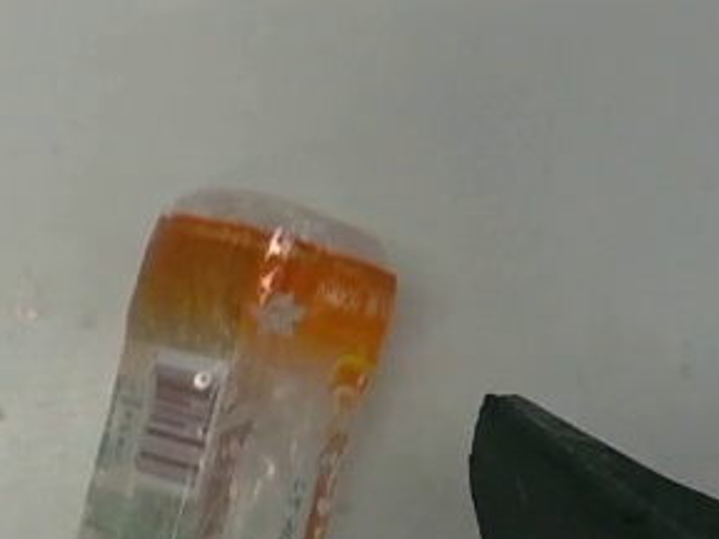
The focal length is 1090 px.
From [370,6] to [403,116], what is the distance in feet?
0.121

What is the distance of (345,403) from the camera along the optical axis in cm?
27.3

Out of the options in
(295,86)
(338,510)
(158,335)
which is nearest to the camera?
(158,335)

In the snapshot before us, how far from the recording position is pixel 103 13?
337mm

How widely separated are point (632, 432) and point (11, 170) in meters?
0.201

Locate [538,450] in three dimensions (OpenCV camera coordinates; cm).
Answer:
(1.9, 2.0, 12.5)

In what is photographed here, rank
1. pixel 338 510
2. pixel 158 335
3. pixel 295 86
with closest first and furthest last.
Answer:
pixel 158 335, pixel 338 510, pixel 295 86

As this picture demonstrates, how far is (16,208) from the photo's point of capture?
1.063ft

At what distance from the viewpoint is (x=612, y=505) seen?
105 mm

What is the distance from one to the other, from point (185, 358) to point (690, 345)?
15.3 cm

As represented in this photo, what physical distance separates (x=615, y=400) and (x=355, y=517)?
8.2cm

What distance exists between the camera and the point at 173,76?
1.097 ft

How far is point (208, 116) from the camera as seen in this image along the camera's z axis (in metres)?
0.333

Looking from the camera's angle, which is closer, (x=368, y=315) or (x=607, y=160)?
(x=368, y=315)

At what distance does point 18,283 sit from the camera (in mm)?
320

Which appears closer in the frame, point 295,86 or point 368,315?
point 368,315

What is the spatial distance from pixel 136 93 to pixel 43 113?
0.098 ft

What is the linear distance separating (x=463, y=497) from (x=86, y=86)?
169 millimetres

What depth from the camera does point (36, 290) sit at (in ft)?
1.050

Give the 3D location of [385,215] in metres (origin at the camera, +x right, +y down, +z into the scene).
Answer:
(0.007, -0.016, 0.332)

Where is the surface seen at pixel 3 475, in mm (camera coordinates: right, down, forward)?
(-106, 61, 310)

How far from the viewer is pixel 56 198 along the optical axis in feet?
1.068

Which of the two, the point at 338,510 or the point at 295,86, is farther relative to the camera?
the point at 295,86
